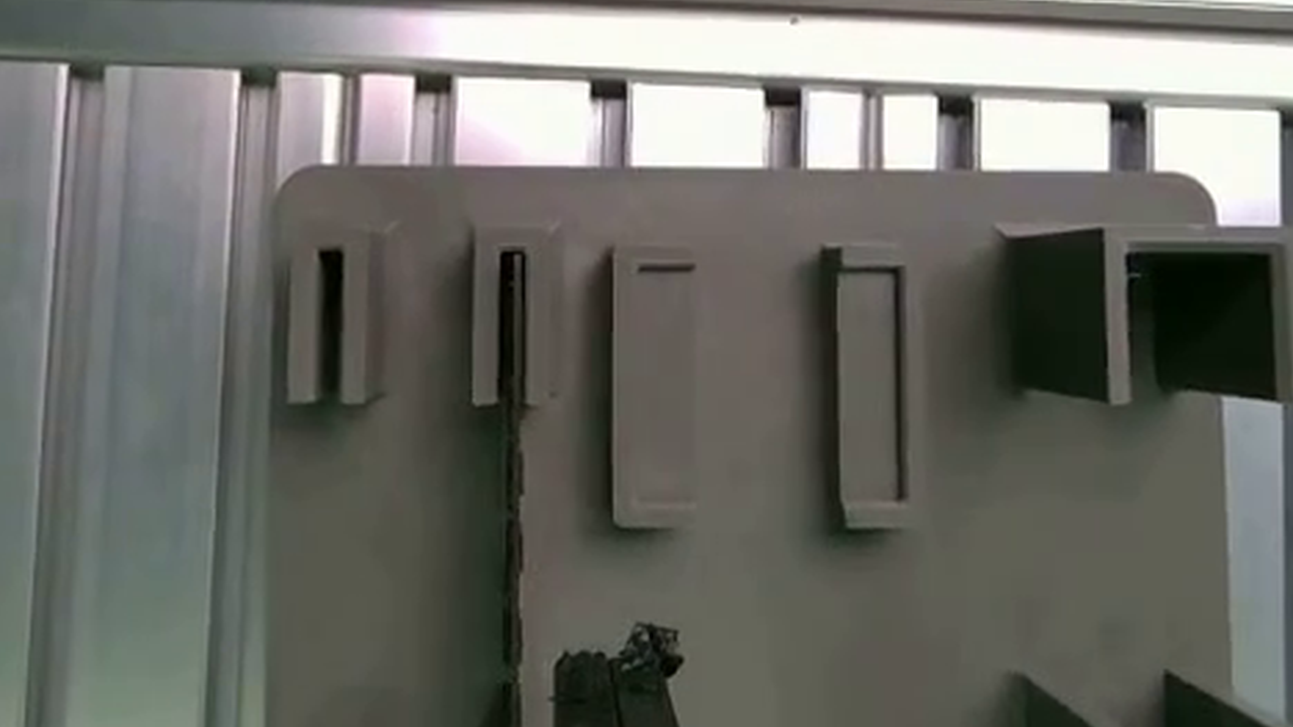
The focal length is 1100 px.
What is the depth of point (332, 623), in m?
0.236
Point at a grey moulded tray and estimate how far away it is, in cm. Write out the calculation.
Location: (866, 432)
Edges: (272, 508), (1225, 519)
Size in the image = √((1225 − 272)² + (519 − 508)²) = 953 px
Actual size ≈ 20.9 cm
Depth = focal length × actual size ÷ size in the image = 1100 × 20.9 ÷ 953 = 24.1 cm
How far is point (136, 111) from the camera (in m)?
0.246
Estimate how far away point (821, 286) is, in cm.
23.9
